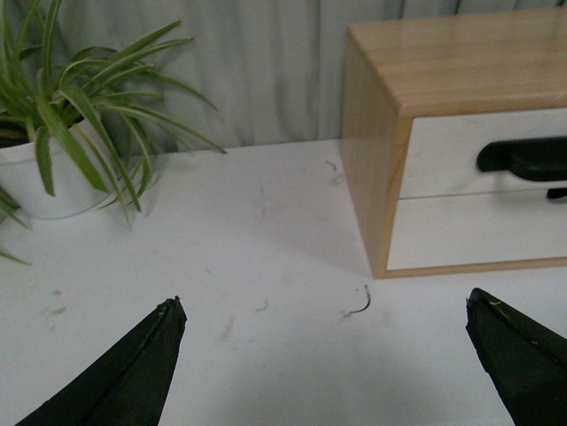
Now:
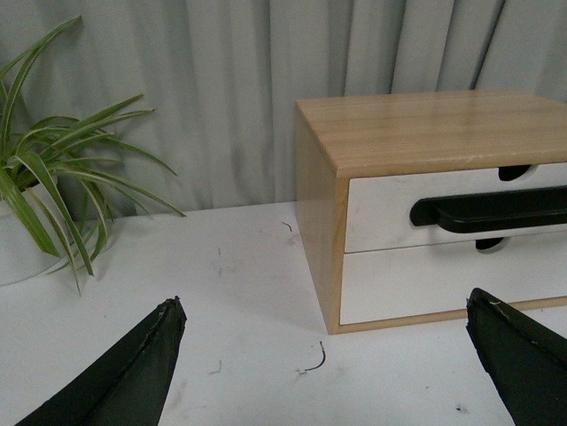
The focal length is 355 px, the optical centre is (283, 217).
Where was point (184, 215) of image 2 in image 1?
[225, 152]
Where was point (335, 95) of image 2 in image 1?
[392, 17]
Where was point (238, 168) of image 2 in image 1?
[281, 102]
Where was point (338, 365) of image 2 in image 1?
[384, 309]
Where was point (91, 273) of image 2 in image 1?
[139, 209]
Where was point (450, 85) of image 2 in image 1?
[533, 1]
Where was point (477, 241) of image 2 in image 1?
[550, 190]
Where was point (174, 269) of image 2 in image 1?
[217, 207]
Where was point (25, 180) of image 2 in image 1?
[70, 116]
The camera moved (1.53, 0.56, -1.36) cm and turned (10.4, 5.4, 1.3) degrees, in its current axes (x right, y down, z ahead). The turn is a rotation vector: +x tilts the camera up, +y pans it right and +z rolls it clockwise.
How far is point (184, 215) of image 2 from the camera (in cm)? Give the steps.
Match in image 1: (225, 152)
Lens distortion: small
Without the rotation = (225, 152) rotated by (-10.4, -5.4, -1.3) degrees = (190, 218)
Parallax in x = 190 - 184 = 6 px, too small to triangulate
Depth ≈ 61.6 cm
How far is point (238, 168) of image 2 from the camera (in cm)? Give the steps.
Match in image 1: (281, 102)
Lens distortion: small
Without the rotation = (281, 102) rotated by (-10.4, -5.4, -1.3) degrees = (246, 170)
Parallax in x = 246 - 238 = 8 px, too small to triangulate
Depth ≈ 59.8 cm
